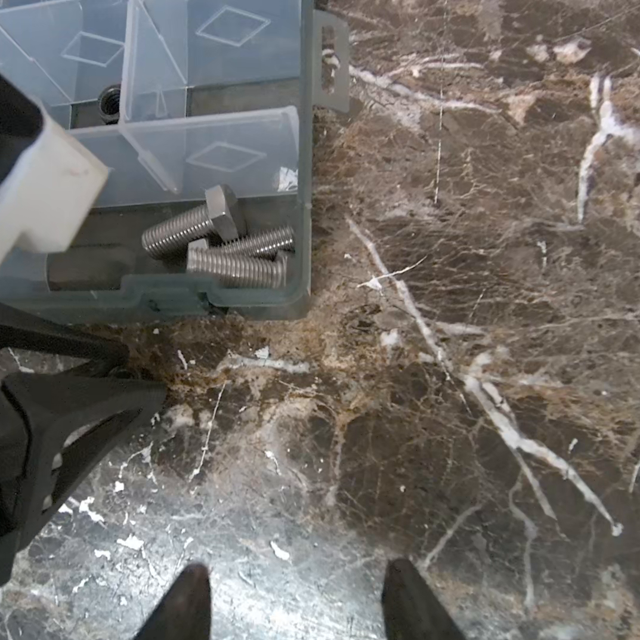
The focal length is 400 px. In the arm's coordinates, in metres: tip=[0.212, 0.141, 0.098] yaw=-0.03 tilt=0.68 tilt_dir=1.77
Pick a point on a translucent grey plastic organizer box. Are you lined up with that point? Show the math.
Translucent grey plastic organizer box: pixel (213, 68)
Going straight down, the gripper lands at: (331, 512)
Offset right in the image ≈ -0.056 m
Offset up in the image ≈ 0.211 m
Image right, in the arm's axes = (cos(yaw), sin(yaw)) = (cos(-0.03), sin(-0.03)) = (1.000, -0.030)
Image up, in the arm's axes = (-sin(yaw), cos(yaw)) = (0.030, 1.000)
Move = offset right * image right + offset up * image up = -0.056 * (1.000, -0.030) + 0.211 * (0.030, 1.000) = (-0.050, 0.213) m
Target = tip + move = (0.212, 0.141) + (-0.050, 0.213) = (0.162, 0.354) m
Distance to move = sqrt((-0.050)^2 + 0.213^2) = 0.219 m
Lined up (within 0.02 m)? 0.219 >= 0.02, so no
